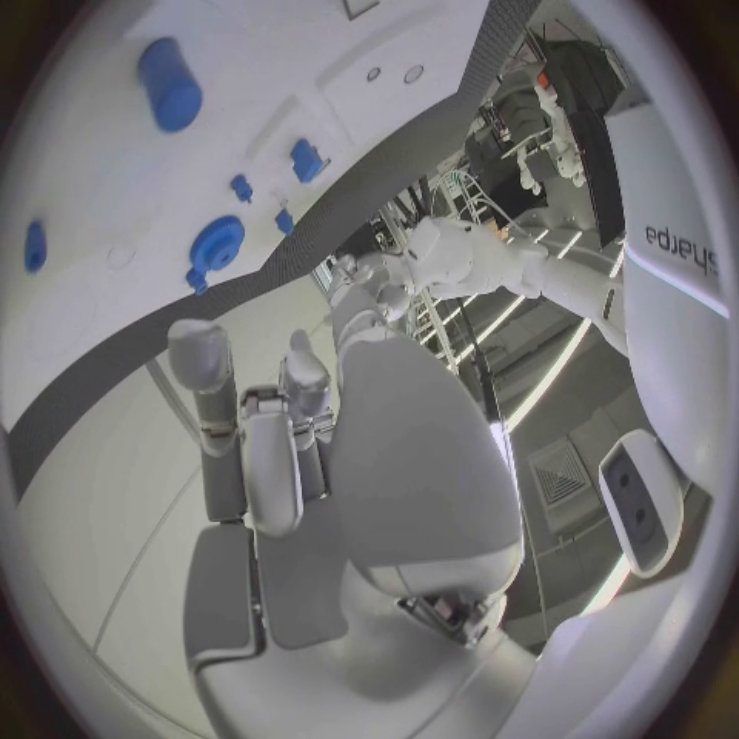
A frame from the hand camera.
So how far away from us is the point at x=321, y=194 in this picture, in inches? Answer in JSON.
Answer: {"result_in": 10.6}
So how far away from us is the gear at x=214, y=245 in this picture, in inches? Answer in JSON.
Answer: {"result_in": 6.4}
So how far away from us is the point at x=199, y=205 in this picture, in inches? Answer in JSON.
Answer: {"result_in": 4.6}
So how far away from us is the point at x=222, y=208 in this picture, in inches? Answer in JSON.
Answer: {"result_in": 5.6}
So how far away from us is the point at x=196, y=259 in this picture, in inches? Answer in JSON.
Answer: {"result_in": 6.0}
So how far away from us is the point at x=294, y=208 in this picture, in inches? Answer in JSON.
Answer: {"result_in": 10.0}
